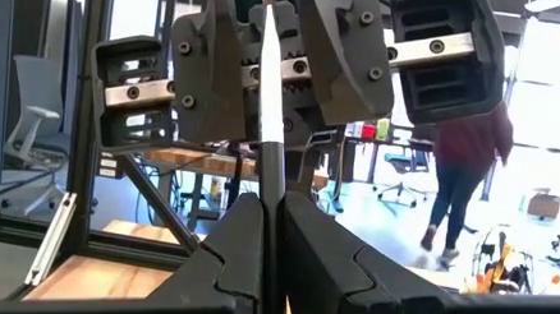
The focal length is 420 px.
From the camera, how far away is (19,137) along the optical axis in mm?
2696

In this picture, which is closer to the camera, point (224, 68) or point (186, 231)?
point (224, 68)

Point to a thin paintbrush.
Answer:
[269,83]

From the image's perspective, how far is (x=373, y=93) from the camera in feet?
0.572

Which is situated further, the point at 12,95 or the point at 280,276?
the point at 12,95

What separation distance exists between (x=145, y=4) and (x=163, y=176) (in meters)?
2.105

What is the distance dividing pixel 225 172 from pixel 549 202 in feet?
13.254

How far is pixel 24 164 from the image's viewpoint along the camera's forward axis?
304.7 centimetres

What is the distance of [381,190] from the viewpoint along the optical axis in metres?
4.785

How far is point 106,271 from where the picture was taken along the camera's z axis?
640mm

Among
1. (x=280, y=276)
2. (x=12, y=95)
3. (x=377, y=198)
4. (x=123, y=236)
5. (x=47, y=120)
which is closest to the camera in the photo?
(x=280, y=276)

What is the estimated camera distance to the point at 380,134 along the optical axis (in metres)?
4.417

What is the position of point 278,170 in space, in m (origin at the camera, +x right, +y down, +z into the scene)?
(-0.001, 0.003, 0.101)

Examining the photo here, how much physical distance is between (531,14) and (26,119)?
15.334 ft

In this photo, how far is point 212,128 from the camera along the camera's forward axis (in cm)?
17.2

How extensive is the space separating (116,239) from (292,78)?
2.075ft

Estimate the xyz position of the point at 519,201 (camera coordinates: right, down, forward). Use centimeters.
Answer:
(247.4, 45.4, 457.2)

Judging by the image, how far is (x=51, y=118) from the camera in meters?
2.575
